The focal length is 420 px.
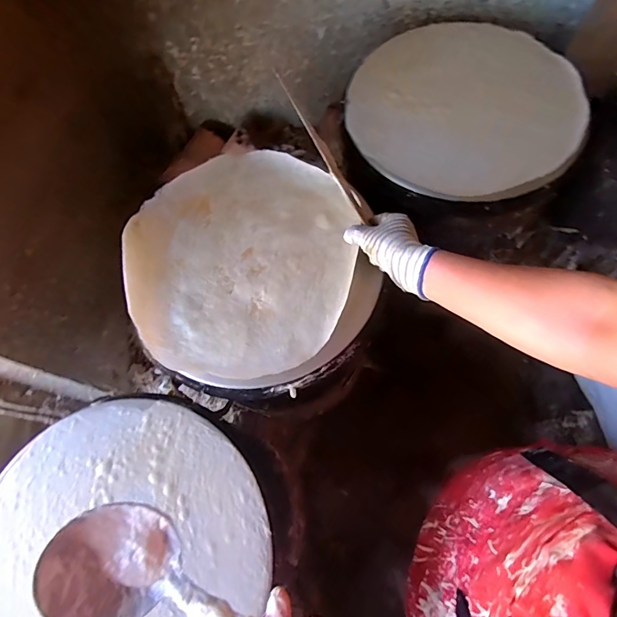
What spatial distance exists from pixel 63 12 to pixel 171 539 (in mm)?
978

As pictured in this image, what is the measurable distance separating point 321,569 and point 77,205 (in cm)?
108.0

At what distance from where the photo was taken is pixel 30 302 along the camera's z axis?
31.07 inches

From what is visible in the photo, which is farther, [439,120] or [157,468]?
[439,120]

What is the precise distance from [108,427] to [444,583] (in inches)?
20.13

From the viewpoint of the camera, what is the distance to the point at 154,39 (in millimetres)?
904

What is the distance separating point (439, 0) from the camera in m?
0.820

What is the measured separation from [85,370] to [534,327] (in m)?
0.926

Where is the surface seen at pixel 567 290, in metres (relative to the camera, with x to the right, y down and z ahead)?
(0.217, -0.015, 0.354)

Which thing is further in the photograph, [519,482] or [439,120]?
[439,120]

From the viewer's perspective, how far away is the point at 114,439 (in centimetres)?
54.9

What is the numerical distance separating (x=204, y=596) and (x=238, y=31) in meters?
0.985

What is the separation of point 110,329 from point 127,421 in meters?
0.562

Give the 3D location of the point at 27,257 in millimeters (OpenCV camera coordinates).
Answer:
(-528, -95, 794)

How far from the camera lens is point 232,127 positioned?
1125 millimetres

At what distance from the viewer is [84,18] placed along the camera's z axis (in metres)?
0.841

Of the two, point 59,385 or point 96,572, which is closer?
point 96,572

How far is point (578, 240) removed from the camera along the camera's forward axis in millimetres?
841

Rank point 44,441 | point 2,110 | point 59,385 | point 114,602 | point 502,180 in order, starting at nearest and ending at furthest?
point 114,602
point 44,441
point 502,180
point 2,110
point 59,385

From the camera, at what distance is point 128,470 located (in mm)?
530

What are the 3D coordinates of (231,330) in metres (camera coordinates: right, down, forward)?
(-0.104, 0.030, 0.571)

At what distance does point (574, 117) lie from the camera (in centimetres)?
65.0

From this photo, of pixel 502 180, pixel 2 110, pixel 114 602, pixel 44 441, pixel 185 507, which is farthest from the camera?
pixel 2 110
